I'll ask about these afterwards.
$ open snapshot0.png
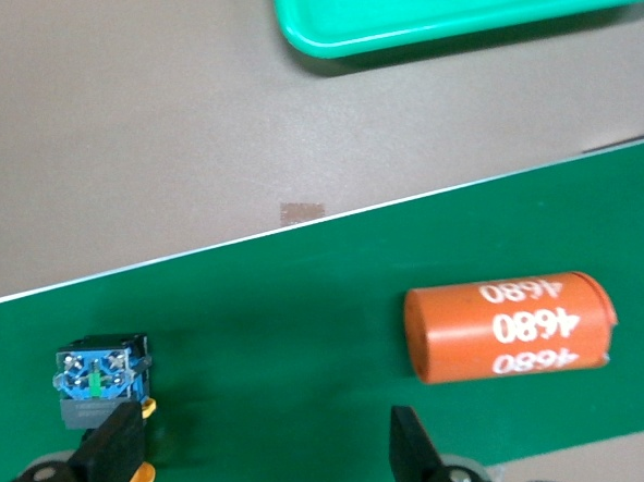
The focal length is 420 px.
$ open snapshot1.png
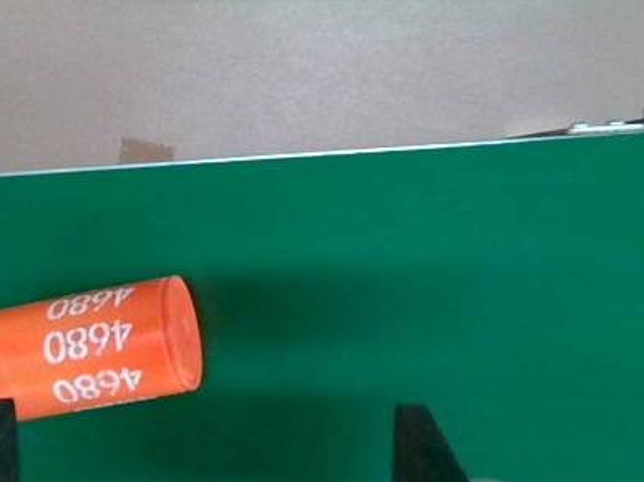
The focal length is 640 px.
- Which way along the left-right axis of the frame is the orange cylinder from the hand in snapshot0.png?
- Right
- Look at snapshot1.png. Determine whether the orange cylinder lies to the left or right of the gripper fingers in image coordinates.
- Left
